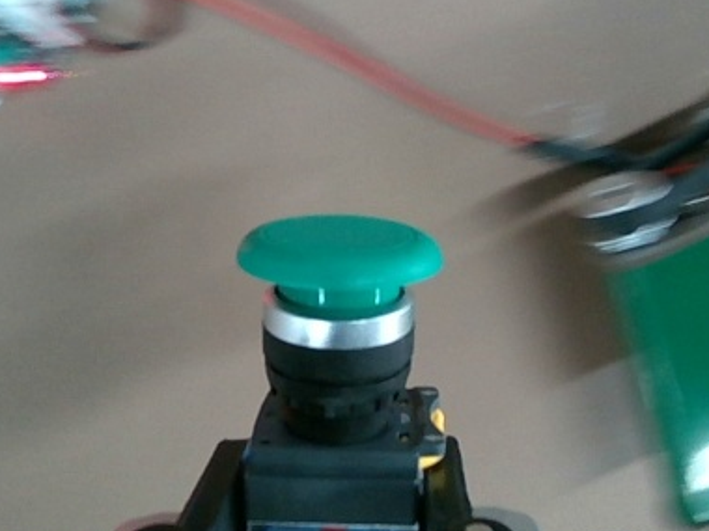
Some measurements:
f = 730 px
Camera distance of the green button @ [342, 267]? about 5.0 inches
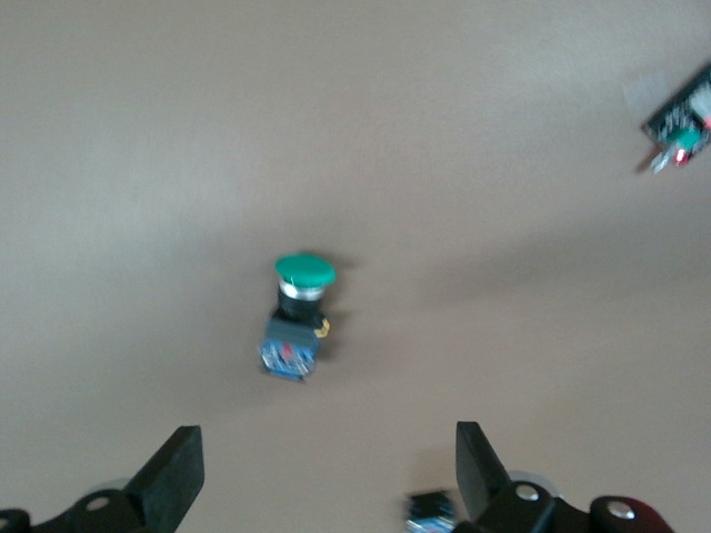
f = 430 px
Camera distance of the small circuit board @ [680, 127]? about 9.7 inches
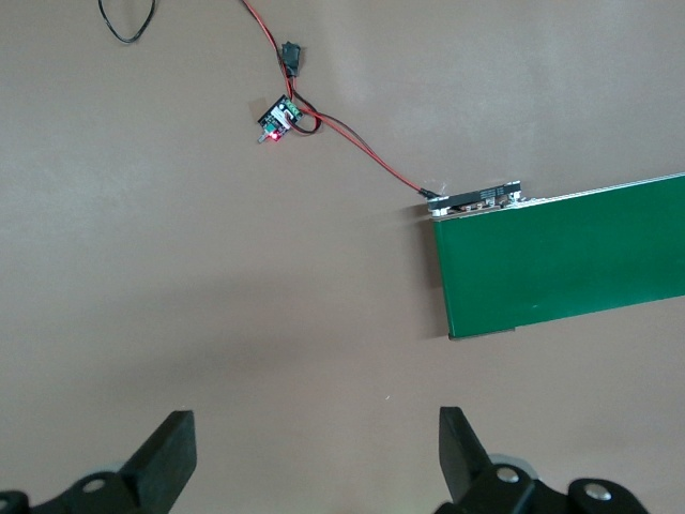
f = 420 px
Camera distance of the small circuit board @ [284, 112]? about 20.8 inches
